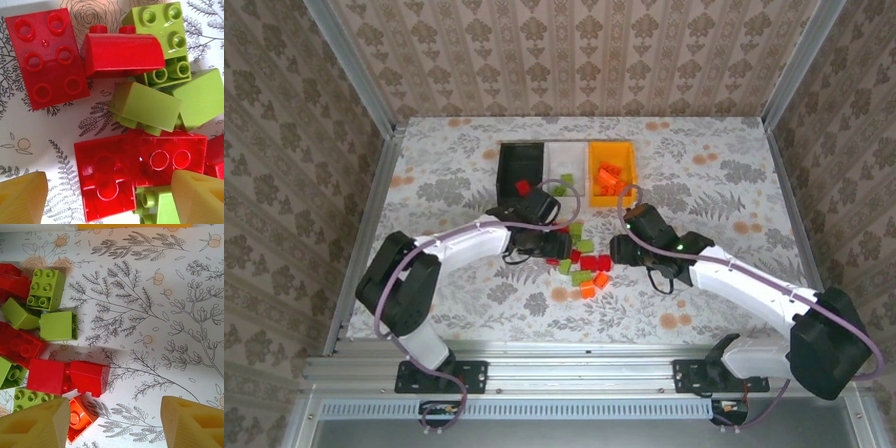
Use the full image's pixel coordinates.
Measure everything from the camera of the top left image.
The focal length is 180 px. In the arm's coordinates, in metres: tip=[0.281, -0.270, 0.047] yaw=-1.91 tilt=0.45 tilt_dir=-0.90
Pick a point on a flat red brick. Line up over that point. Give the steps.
Flat red brick: at (104, 179)
Where the gripper would land: (104, 170)
Offset right in the picture ≈ 0.000 m
Offset up in the picture ≈ -0.006 m
Picture right, in the arm's axes = (cos(yaw), sin(yaw)) = (cos(-1.91), sin(-1.91)) = (-0.333, -0.943)
Picture up, in the arm's axes = (-sin(yaw), cos(yaw)) = (0.943, -0.333)
Move = offset right × picture right + offset up × picture up = 0.000 × (-0.333, -0.943) + (-0.006) × (0.943, -0.333) = (-0.006, 0.002) m
Target = tip + move = (0.281, -0.270) + (-0.006, 0.002) = (0.275, -0.268) m
Distance to move = √((-0.006)² + 0.002²) = 0.006 m
Lined up already (within 0.02 m)? 0.006 < 0.02, so yes
